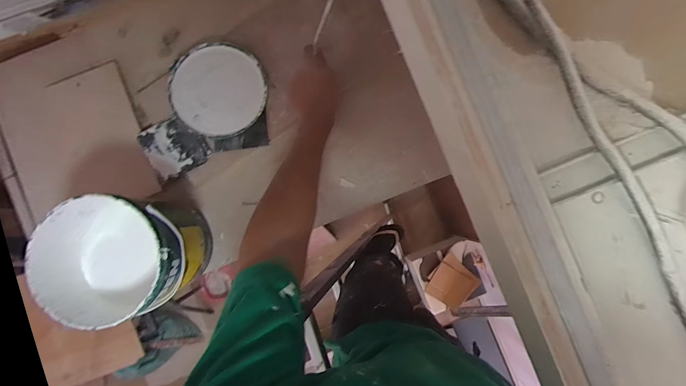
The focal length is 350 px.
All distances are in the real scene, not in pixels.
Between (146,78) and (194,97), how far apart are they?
3.61 inches

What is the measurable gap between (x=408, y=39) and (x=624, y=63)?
30.8 cm

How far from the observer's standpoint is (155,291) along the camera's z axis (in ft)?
1.415

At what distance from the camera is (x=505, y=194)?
16.44 inches

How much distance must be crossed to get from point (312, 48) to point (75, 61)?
1.246ft

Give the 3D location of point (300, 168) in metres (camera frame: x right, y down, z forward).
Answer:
(-0.059, -0.034, 0.491)

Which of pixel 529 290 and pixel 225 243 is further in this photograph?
pixel 225 243

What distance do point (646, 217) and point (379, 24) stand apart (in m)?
0.498

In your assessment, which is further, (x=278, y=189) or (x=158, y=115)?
(x=158, y=115)

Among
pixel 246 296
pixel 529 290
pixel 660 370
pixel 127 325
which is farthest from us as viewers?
pixel 127 325

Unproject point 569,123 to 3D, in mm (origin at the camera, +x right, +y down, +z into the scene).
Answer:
(305, -93, 476)

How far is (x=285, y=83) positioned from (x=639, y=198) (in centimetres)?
54.4

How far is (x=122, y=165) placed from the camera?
711 millimetres

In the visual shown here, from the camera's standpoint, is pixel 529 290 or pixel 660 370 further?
pixel 660 370

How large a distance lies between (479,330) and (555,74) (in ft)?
5.679

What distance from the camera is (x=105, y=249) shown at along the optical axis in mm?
478

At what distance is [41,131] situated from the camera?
50.5cm

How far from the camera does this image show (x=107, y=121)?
696 mm

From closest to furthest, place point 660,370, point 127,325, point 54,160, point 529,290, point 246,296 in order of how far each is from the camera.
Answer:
point 246,296 → point 529,290 → point 660,370 → point 54,160 → point 127,325

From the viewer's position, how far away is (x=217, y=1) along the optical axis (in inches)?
23.50

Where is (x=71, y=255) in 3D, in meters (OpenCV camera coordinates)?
(-0.345, 0.079, 0.451)

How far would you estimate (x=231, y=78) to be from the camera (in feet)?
2.022

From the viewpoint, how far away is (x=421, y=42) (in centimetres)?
43.3
